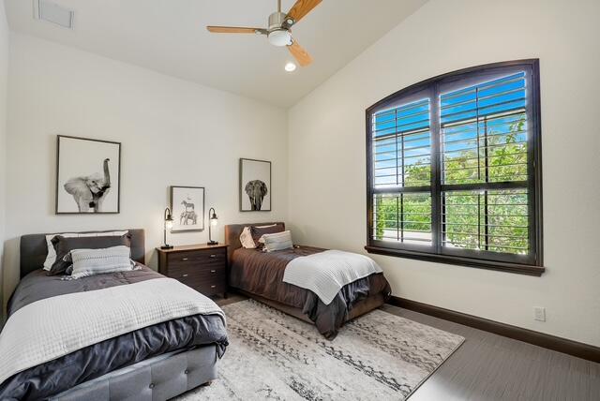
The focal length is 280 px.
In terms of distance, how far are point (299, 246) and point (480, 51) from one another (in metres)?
3.42

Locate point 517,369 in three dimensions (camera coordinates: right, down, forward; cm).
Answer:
(174, 135, 227)

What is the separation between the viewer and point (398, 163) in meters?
3.73

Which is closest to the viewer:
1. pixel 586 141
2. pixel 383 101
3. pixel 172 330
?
pixel 172 330

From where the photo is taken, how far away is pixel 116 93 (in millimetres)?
3559

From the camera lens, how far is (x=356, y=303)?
10.6 ft

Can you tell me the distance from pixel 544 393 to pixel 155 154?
179 inches

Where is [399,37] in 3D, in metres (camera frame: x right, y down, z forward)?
(1.30, -2.12, 3.71)

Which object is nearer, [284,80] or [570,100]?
[570,100]

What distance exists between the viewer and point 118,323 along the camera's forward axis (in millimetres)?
1688

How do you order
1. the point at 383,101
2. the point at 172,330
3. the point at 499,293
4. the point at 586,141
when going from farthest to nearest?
1. the point at 383,101
2. the point at 499,293
3. the point at 586,141
4. the point at 172,330

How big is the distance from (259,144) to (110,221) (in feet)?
8.34

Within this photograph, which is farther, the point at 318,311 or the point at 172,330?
the point at 318,311

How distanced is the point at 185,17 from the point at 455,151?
10.8 ft

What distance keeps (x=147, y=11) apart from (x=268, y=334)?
352 centimetres

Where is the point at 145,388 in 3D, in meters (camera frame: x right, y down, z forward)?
(-0.94, 1.15, 1.74)

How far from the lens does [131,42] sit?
3.31 meters

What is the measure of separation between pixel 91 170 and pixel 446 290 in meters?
4.35

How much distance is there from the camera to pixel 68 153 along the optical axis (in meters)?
3.20

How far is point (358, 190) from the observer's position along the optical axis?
4.16 metres

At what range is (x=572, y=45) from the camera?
2.48 m

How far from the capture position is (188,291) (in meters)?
2.20

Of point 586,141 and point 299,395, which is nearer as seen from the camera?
point 299,395
